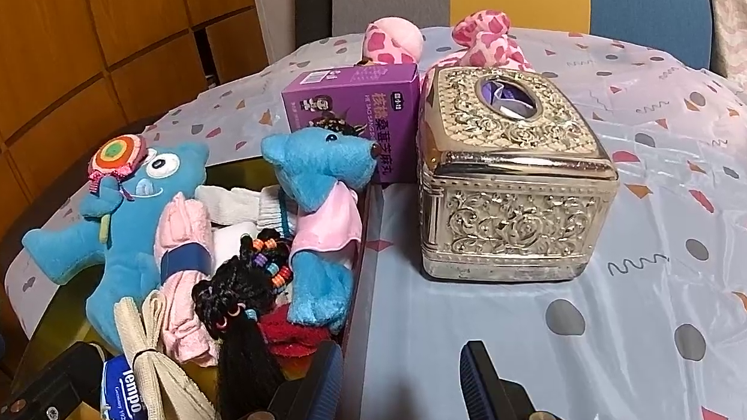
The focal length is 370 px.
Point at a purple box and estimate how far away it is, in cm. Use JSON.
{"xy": [377, 99], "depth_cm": 29.4}
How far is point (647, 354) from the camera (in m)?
0.199
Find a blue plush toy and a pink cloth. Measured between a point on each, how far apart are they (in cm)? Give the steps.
Blue plush toy: pixel (320, 167), depth ~ 23.1 cm
Pink cloth: pixel (333, 226), depth ~ 21.7 cm
Difference in the image plane ~ 4.2 cm
Depth difference = 23.1 - 21.7 = 1.4 cm
Total distance = sqrt(difference in the image plane**2 + depth difference**2) = sqrt(4.2**2 + 1.4**2) = 4.4 cm
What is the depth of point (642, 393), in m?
0.180
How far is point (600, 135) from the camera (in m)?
0.403
